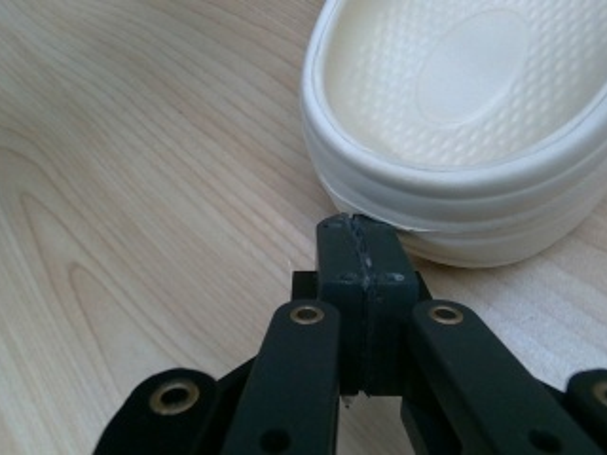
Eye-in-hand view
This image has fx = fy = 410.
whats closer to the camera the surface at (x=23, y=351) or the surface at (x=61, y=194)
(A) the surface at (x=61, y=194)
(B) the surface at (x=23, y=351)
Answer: (B) the surface at (x=23, y=351)
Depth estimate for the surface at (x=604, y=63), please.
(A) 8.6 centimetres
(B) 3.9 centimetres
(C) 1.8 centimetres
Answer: (A) 8.6 centimetres
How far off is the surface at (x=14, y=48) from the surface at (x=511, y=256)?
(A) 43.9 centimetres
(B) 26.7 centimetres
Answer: (B) 26.7 centimetres
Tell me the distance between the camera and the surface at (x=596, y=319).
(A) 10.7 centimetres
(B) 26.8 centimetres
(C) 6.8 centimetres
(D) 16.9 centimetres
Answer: (A) 10.7 centimetres
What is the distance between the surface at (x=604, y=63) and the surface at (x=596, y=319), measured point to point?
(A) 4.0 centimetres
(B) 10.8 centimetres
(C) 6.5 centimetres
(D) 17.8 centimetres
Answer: (C) 6.5 centimetres
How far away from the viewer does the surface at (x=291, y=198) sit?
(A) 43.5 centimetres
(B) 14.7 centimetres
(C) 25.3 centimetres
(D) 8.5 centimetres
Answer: (B) 14.7 centimetres
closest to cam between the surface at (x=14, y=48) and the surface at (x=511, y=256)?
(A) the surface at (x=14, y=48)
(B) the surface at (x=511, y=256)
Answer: (B) the surface at (x=511, y=256)
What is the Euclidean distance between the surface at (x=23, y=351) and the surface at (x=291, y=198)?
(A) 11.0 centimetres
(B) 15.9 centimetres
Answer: (A) 11.0 centimetres
